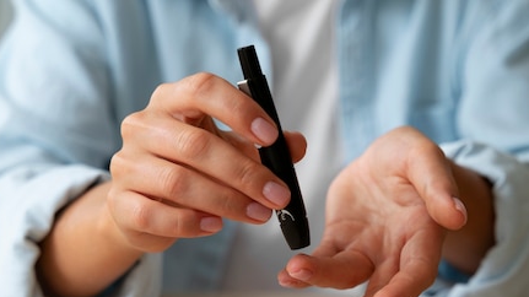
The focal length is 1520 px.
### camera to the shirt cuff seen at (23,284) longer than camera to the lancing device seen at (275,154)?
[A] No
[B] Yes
[B] Yes

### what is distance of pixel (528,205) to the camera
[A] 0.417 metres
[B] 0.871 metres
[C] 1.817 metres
[B] 0.871 metres

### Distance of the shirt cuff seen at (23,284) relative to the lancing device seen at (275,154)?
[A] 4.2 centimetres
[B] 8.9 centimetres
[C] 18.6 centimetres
[C] 18.6 centimetres

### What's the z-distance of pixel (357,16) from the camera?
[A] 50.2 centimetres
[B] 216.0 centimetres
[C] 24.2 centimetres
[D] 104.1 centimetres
[D] 104.1 centimetres

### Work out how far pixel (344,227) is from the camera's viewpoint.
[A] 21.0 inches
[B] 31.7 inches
[B] 31.7 inches

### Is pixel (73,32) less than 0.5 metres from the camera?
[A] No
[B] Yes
[A] No

